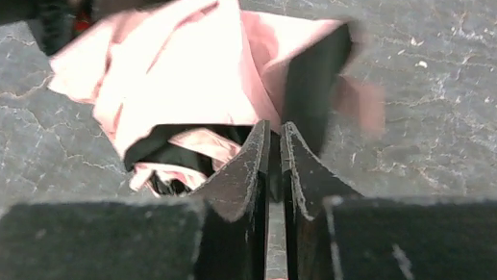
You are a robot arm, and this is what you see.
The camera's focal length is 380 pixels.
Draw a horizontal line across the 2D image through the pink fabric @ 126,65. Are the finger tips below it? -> yes
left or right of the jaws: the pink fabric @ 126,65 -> left
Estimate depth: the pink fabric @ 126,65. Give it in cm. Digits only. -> 18.4
